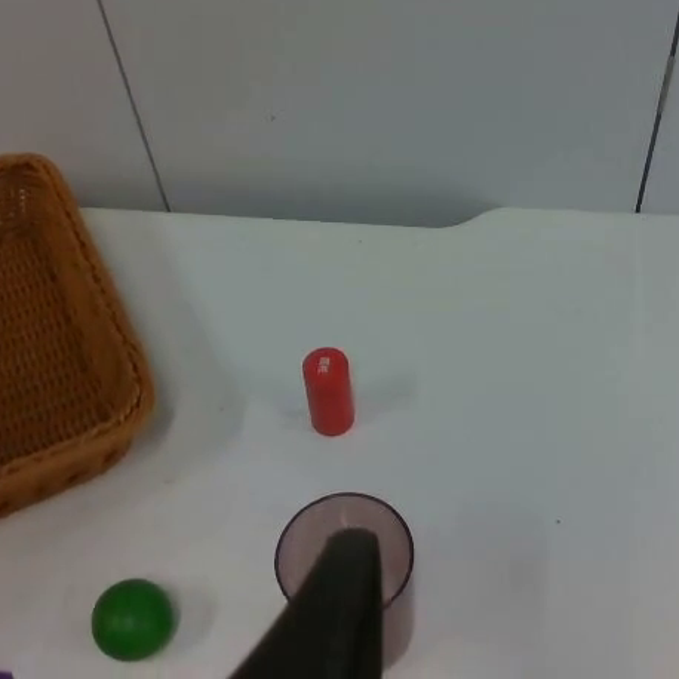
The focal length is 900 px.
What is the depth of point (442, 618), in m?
0.527
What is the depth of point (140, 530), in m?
0.570
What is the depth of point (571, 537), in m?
0.558
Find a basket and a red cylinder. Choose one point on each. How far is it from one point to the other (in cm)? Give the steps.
Basket: pixel (48, 396), depth: about 62.6 cm
Red cylinder: pixel (328, 383), depth: about 56.5 cm
Offset across the image: about 19.8 cm
Depth offset = 62.6 - 56.5 = 6.1 cm
Distance = sqrt(offset across the image^2 + depth offset^2) = sqrt(19.8^2 + 6.1^2) = 20.7 cm
